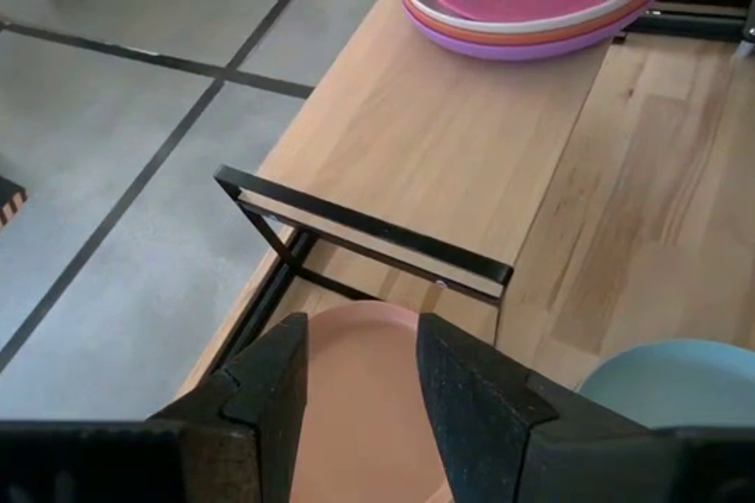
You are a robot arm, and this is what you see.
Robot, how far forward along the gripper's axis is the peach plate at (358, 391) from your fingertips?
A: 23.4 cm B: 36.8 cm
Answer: A: 23.4 cm
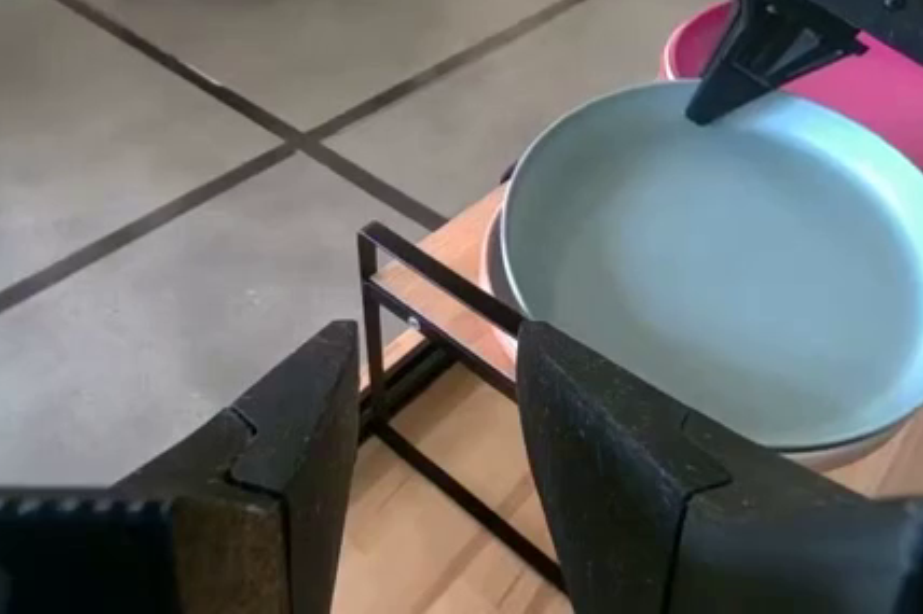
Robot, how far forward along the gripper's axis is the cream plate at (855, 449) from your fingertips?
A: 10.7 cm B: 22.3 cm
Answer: A: 10.7 cm
